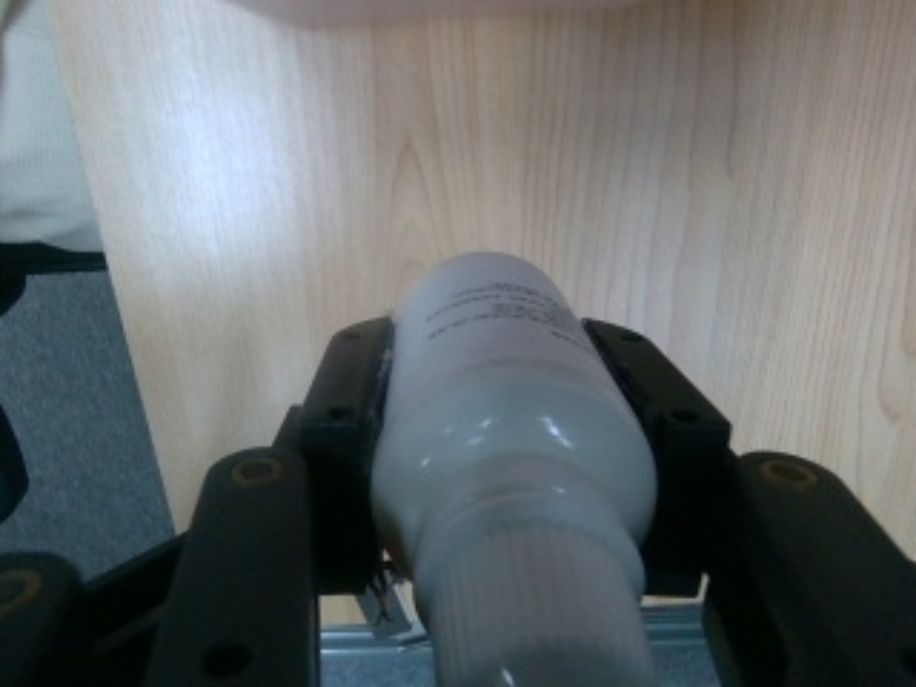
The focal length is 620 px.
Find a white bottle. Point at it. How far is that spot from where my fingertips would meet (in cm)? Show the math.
Where the fingertips would meet: at (471, 379), depth ~ 11.2 cm
White bottle: at (513, 468), depth ~ 6.6 cm
Forward = object depth - fingertip depth = 6.6 - 11.2 = -4.6 cm
Right of the fingertips ~ 0.1 cm
Down from the fingertips ~ 0.7 cm
Total distance = sqrt(forward**2 + right**2 + down**2) = sqrt((-4.6)**2 + 0.1**2 + 0.7**2) = 4.7 cm
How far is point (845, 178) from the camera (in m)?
0.251
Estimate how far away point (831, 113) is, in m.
0.241
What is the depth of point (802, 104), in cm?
23.9
